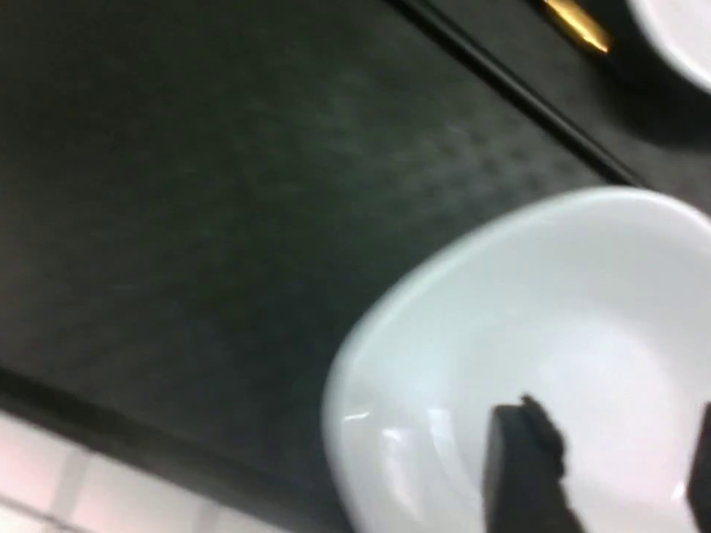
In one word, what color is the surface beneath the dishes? Black
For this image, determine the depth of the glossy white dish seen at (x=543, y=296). 20.7cm
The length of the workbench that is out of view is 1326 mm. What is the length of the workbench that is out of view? The workbench is 1326 mm long.
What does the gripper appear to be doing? Reaching for a white dish
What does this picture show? A blurry close-up shows dark gripper fingers over a glossy white dish on a black surface, with part of another white item and a shiny gold-colored object at the top right and white tiles at the bottom left.
